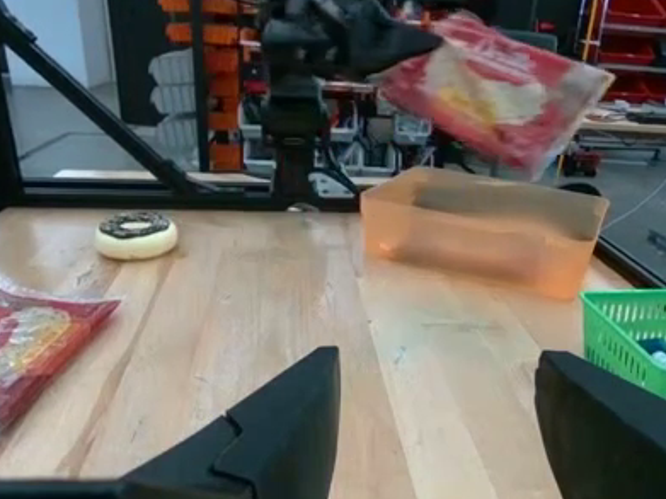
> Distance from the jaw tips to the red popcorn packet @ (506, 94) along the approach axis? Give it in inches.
14.2
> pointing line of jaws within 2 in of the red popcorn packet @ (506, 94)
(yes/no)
no
